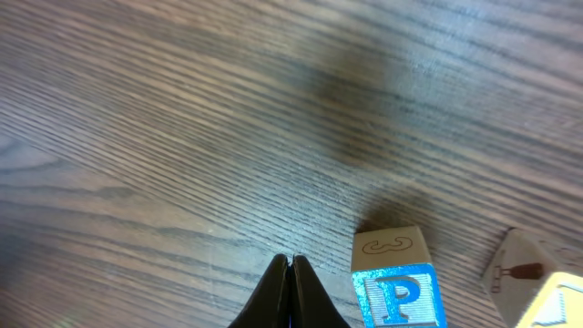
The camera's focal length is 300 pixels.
How far above or below the gripper's pointing line is the blue-bordered block in the wrist camera image? Use a full sentence.
In the gripper frame, the vertical correction needed to align with the blue-bordered block is 0.012 metres down.
How much do the fingers need to go left or right to get in line with the blue-bordered block? Use a full sentence.
Lining my fingers up with the blue-bordered block takes a sideways move of 0.038 metres right.
